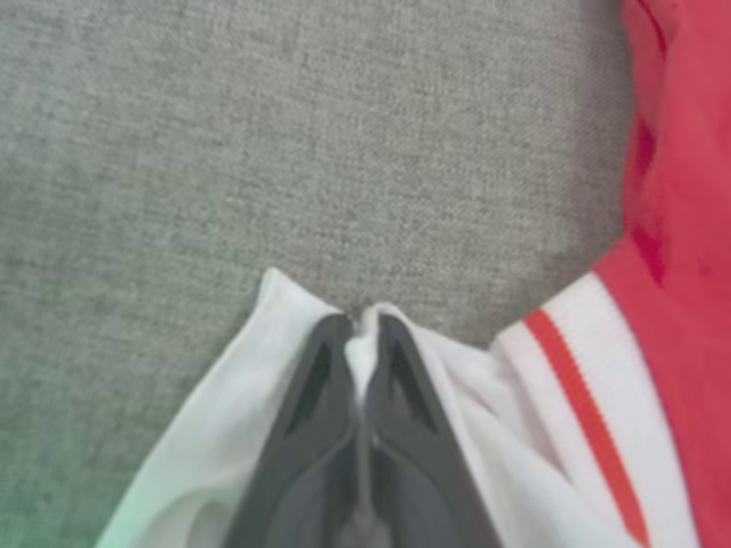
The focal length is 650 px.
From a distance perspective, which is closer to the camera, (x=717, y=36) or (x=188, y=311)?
(x=188, y=311)

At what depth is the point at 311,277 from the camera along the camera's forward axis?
9.5 cm

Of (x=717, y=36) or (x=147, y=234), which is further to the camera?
(x=717, y=36)

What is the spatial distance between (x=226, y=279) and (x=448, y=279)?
1.40 inches

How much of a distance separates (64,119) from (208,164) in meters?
0.021

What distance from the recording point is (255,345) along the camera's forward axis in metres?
0.089

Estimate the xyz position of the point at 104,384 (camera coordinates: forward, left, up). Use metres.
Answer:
(0.084, 0.033, -0.014)

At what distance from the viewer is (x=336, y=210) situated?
0.099 m

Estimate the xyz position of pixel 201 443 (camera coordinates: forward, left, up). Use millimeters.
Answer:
(83, 21, -21)

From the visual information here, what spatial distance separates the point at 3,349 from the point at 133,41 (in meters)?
0.050

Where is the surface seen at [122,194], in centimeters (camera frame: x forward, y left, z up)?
(9.1, 3.4, 1.1)

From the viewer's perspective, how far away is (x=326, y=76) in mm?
106

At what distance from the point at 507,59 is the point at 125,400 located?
0.090m

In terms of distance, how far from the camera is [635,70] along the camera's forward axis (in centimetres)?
13.8

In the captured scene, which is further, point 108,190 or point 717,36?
point 717,36

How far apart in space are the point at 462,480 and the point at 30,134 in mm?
74

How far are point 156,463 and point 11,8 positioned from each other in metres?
0.071

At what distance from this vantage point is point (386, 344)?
0.090 m

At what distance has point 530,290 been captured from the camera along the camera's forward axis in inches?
4.39

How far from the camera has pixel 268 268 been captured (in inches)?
3.68

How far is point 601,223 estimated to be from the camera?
0.122 m
